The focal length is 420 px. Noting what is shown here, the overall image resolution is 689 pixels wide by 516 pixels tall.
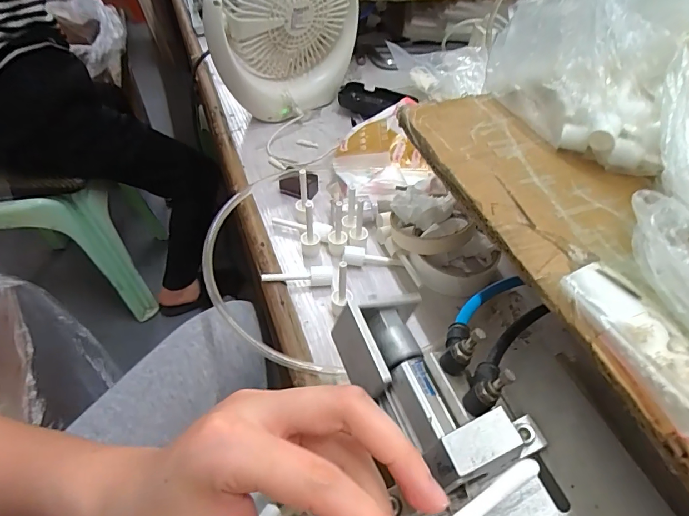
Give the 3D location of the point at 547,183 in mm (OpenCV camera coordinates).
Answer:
(144, -53, 290)

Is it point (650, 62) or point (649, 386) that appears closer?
point (649, 386)

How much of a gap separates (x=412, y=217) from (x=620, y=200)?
177 millimetres

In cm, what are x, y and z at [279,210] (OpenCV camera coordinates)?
(-7.1, -5.4, 47.6)

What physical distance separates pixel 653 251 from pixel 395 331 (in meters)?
0.154

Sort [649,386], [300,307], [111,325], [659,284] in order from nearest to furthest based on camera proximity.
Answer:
[649,386] < [659,284] < [300,307] < [111,325]

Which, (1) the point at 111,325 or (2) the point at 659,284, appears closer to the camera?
(2) the point at 659,284

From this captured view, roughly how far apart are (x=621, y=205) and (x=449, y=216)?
0.557 feet

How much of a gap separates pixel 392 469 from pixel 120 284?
1100mm

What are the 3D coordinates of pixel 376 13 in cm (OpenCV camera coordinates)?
(6.4, -47.4, 81.6)

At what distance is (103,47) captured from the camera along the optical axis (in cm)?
121.8

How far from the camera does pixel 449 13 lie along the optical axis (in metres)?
0.753

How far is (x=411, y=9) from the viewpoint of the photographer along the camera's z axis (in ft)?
2.491

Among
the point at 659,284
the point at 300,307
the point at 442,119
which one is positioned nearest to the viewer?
the point at 659,284

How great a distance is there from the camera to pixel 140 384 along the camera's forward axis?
1.314 ft

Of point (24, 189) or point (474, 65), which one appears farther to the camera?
point (24, 189)

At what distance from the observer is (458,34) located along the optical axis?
0.681 metres

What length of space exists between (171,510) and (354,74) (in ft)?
2.248

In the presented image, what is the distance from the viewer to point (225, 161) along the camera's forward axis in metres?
0.524

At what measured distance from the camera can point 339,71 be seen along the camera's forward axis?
599mm

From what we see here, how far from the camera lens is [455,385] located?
0.240 meters

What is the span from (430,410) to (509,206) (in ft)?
0.465

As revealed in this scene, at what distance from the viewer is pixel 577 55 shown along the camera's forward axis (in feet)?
0.985
